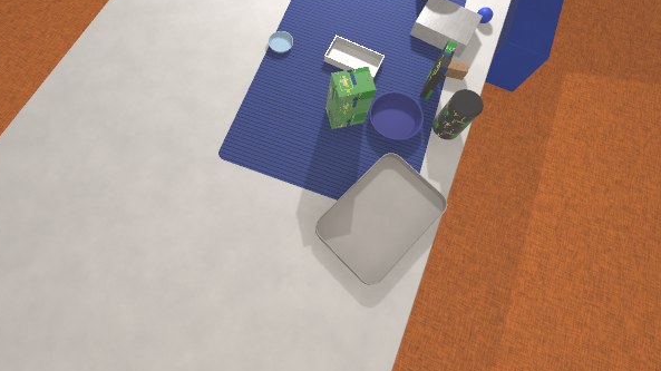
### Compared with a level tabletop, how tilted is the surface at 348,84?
roughly 0°

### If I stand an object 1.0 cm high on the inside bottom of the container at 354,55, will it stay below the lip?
yep

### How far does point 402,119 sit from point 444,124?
roughly 9.8 cm

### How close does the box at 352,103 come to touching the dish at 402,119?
roughly 0.9 cm

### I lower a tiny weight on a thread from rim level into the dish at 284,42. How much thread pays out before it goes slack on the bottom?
roughly 1.1 cm

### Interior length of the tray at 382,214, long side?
roughly 25.1 cm

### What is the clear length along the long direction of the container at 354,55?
roughly 12.9 cm

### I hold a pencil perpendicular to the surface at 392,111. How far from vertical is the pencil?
roughly 0°

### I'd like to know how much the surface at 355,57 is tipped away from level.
roughly 1°

